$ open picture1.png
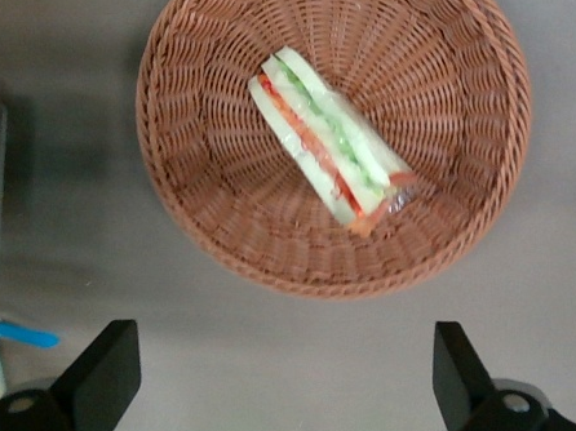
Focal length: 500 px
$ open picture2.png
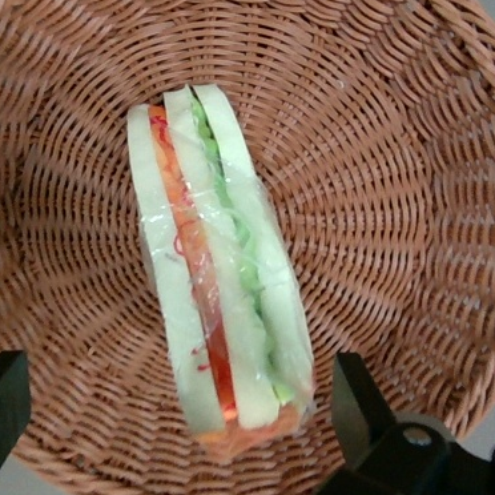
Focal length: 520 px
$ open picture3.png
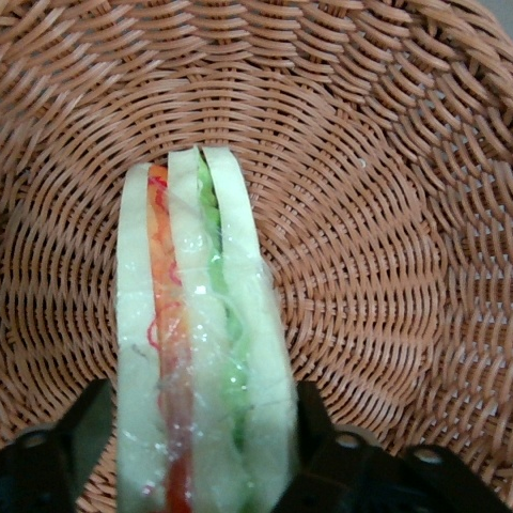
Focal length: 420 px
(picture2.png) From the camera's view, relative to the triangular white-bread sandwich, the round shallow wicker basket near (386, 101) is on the right.
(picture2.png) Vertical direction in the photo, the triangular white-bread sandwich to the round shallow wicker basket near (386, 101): up.
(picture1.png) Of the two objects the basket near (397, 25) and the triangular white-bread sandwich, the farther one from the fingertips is the basket.
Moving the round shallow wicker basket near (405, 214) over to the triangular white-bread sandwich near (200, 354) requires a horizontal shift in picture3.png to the left.
